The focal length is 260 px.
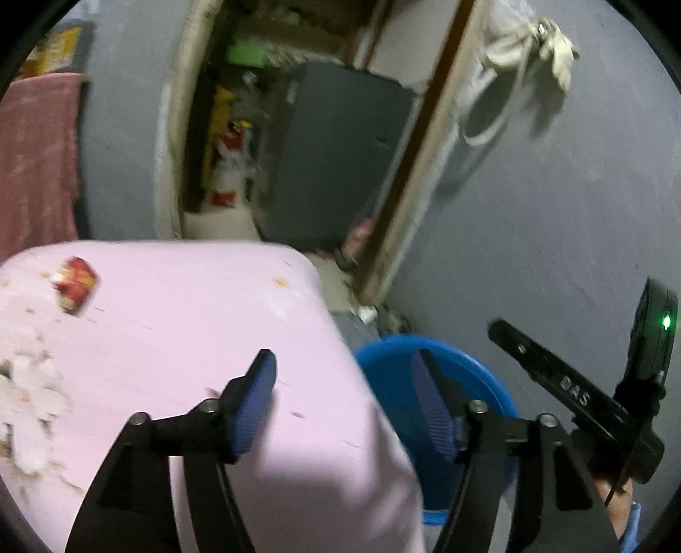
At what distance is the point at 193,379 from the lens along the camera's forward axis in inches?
5.56

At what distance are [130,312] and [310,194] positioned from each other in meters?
0.941

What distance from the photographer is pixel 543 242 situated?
0.505 metres

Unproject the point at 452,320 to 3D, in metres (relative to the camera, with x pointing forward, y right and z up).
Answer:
(0.795, 0.360, -0.112)

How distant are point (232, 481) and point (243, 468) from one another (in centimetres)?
1.1

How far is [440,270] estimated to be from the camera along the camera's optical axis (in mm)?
840

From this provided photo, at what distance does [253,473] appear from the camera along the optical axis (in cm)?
10.7

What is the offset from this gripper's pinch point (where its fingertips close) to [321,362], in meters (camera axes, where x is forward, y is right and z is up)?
(0.051, -0.014, -0.020)

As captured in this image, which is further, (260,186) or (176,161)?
(260,186)

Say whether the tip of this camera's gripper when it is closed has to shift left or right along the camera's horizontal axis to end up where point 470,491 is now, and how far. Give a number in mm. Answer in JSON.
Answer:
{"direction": "right", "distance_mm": 30}

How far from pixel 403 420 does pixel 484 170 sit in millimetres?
710

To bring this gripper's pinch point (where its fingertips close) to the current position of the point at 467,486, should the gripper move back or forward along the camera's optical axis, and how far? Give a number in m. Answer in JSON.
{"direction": "back", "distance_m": 0.088}

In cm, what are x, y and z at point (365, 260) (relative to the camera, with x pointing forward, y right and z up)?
(99.9, 9.2, 9.8)

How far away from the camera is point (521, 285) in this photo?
570 mm

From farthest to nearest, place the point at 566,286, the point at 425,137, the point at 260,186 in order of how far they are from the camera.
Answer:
the point at 260,186 > the point at 425,137 > the point at 566,286

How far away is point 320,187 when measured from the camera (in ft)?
3.313

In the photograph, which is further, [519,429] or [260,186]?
[260,186]

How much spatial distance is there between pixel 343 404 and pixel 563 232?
63.9cm

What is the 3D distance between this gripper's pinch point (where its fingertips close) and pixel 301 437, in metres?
0.058

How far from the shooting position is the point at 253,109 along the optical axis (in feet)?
3.859

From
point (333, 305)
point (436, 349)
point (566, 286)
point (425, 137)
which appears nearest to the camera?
point (436, 349)

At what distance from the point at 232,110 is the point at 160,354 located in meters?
1.515

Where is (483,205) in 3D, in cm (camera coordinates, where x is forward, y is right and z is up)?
(66.6, 42.0, 24.0)

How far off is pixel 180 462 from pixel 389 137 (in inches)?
46.08

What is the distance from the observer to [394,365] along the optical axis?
1.221 ft

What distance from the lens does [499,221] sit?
625 mm

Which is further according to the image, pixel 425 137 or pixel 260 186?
pixel 260 186
